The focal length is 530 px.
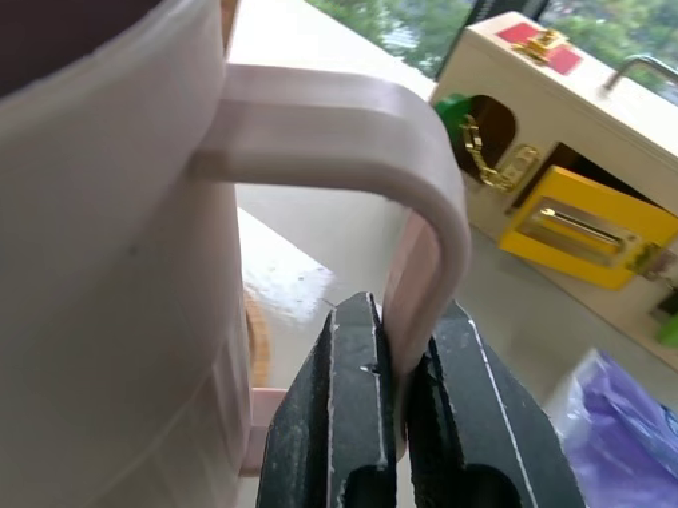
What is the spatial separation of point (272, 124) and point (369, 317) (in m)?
0.03

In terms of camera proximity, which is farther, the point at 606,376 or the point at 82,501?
the point at 606,376

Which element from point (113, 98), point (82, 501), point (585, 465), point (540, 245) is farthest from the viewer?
point (540, 245)

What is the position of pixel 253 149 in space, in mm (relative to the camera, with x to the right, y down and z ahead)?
(-9, -11, 57)

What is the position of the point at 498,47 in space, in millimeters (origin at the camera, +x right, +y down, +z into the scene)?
(108, -140, 355)

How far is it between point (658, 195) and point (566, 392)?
150mm

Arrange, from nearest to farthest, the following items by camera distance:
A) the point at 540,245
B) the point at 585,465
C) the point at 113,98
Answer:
the point at 113,98 < the point at 585,465 < the point at 540,245

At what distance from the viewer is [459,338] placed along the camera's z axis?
2.92 inches

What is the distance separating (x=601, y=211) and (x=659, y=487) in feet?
0.56

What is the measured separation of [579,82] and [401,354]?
35.7cm

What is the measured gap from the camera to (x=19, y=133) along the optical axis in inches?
1.61

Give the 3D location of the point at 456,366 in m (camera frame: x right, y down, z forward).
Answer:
(0.015, 0.015, 0.069)

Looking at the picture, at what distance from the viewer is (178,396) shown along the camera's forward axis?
7.7 centimetres

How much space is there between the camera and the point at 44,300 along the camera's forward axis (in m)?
0.05

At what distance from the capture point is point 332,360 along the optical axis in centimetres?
7.1

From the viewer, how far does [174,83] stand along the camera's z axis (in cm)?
5.1

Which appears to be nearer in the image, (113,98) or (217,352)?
(113,98)

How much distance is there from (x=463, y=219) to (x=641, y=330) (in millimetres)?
412

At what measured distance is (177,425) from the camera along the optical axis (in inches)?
3.26

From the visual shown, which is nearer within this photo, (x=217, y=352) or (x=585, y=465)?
(x=217, y=352)

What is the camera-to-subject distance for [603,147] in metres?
0.35

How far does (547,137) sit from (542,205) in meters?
0.06

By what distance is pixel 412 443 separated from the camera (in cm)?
7.6
